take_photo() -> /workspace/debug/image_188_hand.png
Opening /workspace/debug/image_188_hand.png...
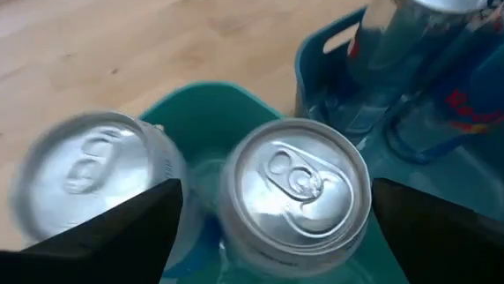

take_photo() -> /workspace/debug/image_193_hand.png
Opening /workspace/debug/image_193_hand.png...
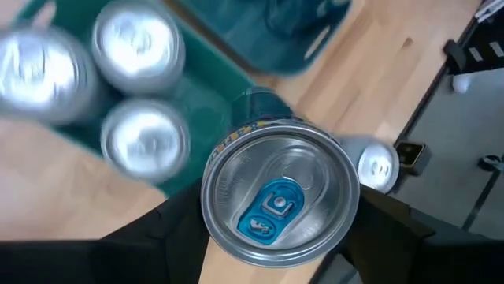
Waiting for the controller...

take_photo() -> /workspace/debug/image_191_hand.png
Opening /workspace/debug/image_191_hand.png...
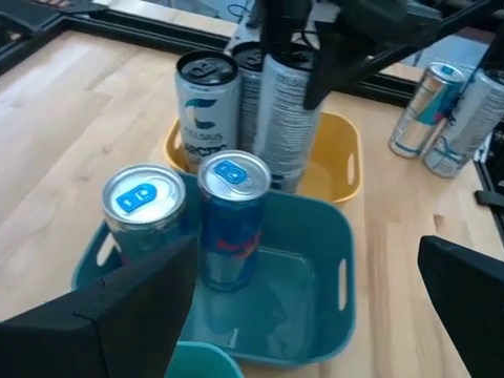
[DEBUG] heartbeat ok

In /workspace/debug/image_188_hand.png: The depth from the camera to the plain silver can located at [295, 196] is 4 inches.
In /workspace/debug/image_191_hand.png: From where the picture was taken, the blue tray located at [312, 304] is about 13 inches away.
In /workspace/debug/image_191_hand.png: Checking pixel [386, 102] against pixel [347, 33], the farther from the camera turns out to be pixel [386, 102].
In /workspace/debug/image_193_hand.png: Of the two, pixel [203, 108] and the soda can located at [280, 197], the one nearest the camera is the soda can located at [280, 197].
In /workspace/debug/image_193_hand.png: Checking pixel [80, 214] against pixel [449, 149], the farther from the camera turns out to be pixel [449, 149].
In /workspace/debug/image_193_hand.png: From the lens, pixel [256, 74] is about 13 inches away.
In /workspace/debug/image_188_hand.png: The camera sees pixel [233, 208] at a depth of 4 inches.
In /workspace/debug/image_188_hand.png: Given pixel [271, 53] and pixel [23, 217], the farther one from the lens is pixel [271, 53].
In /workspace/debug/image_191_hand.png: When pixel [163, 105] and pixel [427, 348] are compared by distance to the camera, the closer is pixel [427, 348].
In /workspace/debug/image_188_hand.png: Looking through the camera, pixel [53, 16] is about 12 inches away.
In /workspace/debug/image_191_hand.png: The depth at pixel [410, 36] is 8 inches.
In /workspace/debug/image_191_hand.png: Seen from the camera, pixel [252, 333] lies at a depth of 12 inches.
